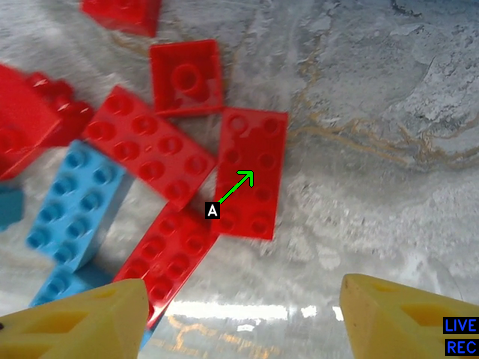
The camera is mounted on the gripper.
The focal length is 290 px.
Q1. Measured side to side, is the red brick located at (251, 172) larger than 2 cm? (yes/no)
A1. Yes

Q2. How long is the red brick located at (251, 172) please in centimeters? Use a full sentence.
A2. Along its longest axis, the red brick located at (251, 172) measures 6.2 cm.

